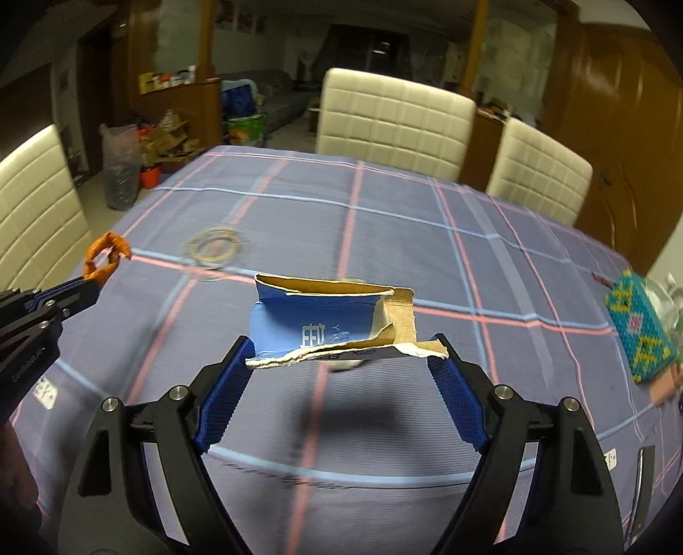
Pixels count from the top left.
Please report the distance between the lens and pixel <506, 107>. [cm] 157.3
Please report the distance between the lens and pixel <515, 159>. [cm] 55.8
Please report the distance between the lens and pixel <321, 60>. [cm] 427.9
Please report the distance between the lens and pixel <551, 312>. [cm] 27.5
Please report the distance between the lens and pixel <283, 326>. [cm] 12.3
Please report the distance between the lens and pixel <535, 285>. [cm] 30.9
